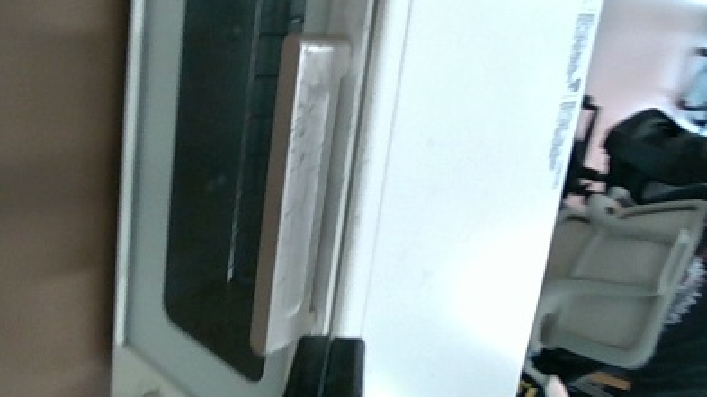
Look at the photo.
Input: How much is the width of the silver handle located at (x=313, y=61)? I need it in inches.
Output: 1.0 in
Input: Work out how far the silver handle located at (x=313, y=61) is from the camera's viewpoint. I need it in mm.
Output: 264 mm
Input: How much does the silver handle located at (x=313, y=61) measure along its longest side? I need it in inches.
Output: 5.1 in
